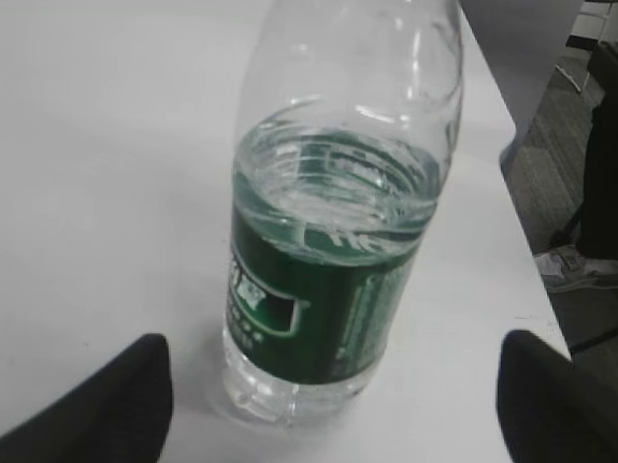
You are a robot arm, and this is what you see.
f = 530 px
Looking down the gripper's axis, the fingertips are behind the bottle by 3cm.
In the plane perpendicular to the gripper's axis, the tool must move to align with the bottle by 1cm left and 2cm up.
